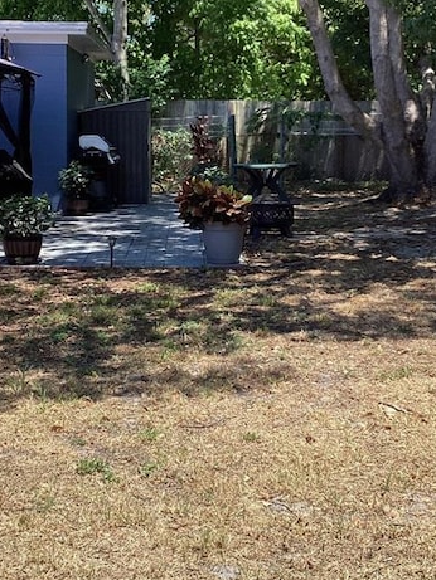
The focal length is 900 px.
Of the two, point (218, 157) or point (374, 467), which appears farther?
point (218, 157)

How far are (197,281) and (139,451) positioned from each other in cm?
406

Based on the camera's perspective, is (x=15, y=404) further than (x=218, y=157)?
No

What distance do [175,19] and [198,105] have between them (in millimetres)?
4633

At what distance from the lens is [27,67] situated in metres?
12.7

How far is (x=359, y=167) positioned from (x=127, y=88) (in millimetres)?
5218

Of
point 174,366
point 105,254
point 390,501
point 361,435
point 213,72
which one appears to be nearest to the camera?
point 390,501

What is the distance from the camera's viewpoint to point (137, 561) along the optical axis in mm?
2946

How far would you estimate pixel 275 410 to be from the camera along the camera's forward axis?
14.5 feet

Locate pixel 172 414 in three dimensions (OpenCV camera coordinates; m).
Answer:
(-0.22, 0.59, 4.35)

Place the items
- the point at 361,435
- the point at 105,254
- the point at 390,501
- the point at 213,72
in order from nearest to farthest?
the point at 390,501 < the point at 361,435 < the point at 105,254 < the point at 213,72

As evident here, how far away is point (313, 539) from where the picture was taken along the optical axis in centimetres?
309

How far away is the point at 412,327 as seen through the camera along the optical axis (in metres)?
6.09

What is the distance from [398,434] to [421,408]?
40 cm

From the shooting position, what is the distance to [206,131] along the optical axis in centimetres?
1738

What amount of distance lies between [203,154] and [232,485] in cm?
1331

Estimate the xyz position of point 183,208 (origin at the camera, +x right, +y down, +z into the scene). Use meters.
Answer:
(-0.33, -0.78, 8.52)

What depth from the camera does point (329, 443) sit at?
3.97 m

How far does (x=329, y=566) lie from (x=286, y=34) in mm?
21060

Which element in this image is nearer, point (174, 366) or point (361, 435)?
point (361, 435)

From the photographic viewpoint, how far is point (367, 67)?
60.4ft

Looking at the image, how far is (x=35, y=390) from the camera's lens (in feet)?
15.4

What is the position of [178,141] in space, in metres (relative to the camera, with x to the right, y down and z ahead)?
(-0.80, -2.99, 17.85)
